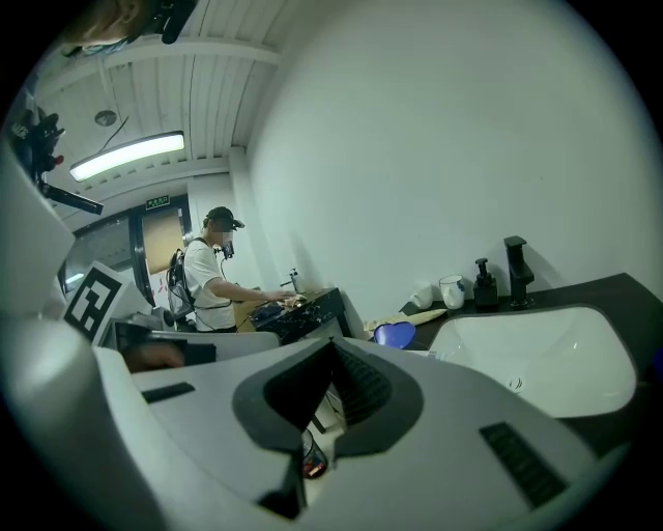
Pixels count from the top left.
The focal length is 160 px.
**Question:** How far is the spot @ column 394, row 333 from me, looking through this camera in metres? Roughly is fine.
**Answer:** roughly 0.36 m

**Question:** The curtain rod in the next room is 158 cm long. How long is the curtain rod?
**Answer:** 158 cm.

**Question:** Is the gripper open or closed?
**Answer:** It looks open.

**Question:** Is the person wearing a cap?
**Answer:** Yes, the person is wearing a dark cap.

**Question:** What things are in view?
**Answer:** A white sink, a black faucet, a dark pump bottle, cups, a blue object, a person with a backpack, a ceiling light and a black-and-white marker are in view.

